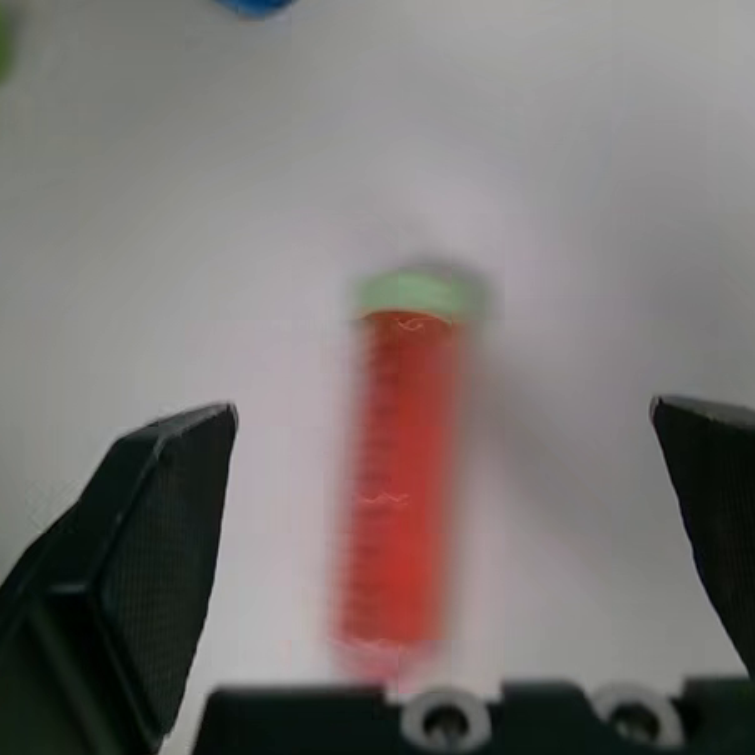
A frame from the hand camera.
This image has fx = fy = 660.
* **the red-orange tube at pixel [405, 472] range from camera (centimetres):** 17.7
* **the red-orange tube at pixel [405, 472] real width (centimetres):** 2.7
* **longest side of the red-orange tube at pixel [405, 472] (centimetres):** 10.9
